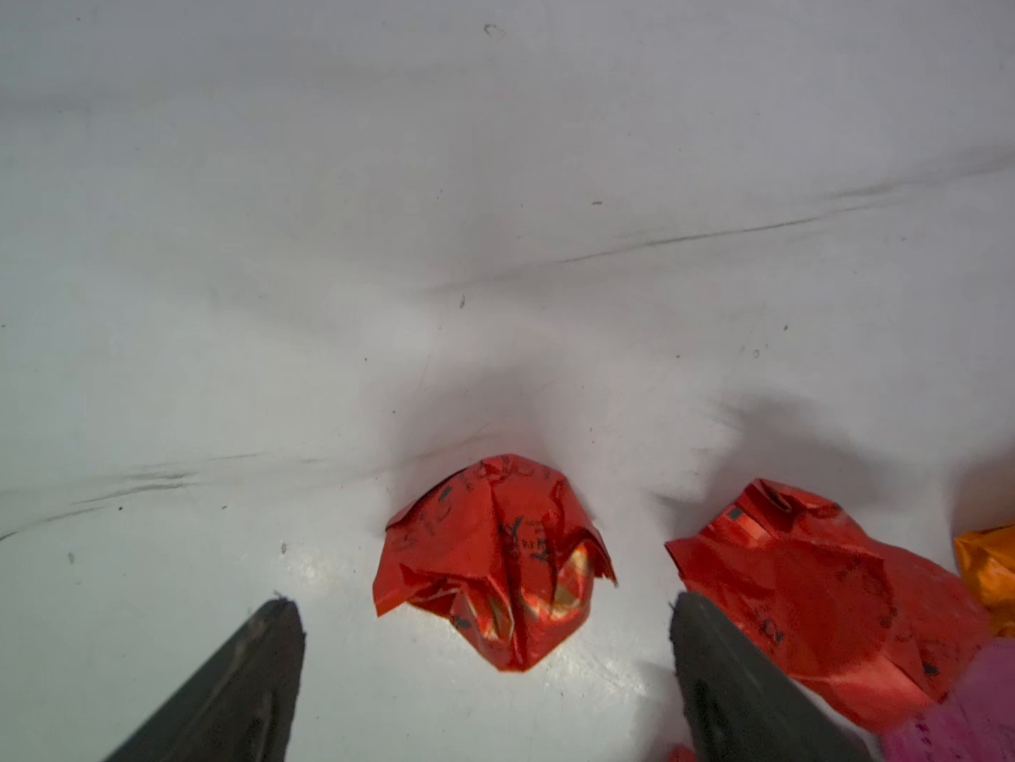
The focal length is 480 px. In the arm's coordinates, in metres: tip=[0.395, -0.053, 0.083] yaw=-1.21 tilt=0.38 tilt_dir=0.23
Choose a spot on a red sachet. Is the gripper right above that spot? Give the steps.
Red sachet: at (494, 551)
Spot straight below the gripper: (454, 532)
Gap right in the image ≈ 0.010 m
Gap up in the image ≈ -0.003 m
Image right, in the arm's axes = (cos(yaw), sin(yaw)) = (cos(-1.21), sin(-1.21)) = (0.353, -0.936)
Image up, in the arm's axes = (-sin(yaw), cos(yaw)) = (0.936, 0.353)
Move = gap right * image right + gap up * image up = 0.010 * (0.353, -0.936) + (-0.003) * (0.936, 0.353) = (0.001, -0.010) m
New position = tip + move = (0.395, -0.053) + (0.001, -0.010) = (0.396, -0.063) m
Distance to move = sqrt(0.001^2 + (-0.010)^2) = 0.010 m
Lined up (within 0.02 m)? 0.010 < 0.02, so yes
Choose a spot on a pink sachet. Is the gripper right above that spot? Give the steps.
Pink sachet: at (1013, 717)
Spot straight below the gripper: (454, 532)
Gap right in the image ≈ 0.165 m
Gap up in the image ≈ -0.059 m
Image right, in the arm's axes = (cos(yaw), sin(yaw)) = (cos(-1.21), sin(-1.21)) = (0.353, -0.936)
Image up, in the arm's axes = (-sin(yaw), cos(yaw)) = (0.936, 0.353)
Move = gap right * image right + gap up * image up = 0.165 * (0.353, -0.936) + (-0.059) * (0.936, 0.353) = (0.003, -0.175) m
New position = tip + move = (0.395, -0.053) + (0.003, -0.175) = (0.398, -0.228) m
Distance to move = sqrt(0.003^2 + (-0.175)^2) = 0.175 m
Lined up (within 0.02 m)? 0.175 >= 0.02, so no
